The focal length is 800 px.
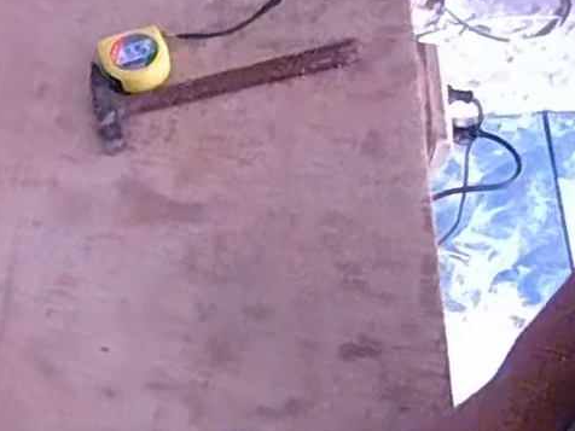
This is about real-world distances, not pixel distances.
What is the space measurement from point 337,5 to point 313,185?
217mm

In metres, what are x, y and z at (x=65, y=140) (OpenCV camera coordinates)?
(-0.216, -0.073, 0.789)

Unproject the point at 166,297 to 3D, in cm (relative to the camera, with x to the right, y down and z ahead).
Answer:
(-11.0, 7.5, 73.4)

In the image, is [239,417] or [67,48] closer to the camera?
[239,417]

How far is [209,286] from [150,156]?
146 millimetres

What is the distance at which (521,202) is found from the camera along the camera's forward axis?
156.3 centimetres

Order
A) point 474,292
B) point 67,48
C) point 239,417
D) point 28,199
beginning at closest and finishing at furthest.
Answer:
point 239,417
point 28,199
point 67,48
point 474,292

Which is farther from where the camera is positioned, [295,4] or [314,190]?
[295,4]

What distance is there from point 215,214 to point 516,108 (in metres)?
1.129

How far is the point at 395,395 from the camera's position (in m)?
0.686

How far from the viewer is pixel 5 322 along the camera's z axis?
713 millimetres

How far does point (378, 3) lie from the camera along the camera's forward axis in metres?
0.863

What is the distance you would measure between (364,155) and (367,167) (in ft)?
0.044

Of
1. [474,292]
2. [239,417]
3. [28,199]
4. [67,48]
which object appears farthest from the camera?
[474,292]

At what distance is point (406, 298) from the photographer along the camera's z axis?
0.722 meters

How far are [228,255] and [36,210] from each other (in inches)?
7.29

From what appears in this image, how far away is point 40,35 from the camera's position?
33.75 inches

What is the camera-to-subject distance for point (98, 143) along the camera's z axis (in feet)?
2.579

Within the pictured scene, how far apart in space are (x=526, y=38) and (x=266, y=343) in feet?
4.364

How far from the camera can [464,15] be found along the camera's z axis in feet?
6.017

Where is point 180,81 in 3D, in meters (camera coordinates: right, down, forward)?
(-0.108, -0.136, 0.816)

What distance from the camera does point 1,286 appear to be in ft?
2.378

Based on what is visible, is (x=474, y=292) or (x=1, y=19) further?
(x=474, y=292)
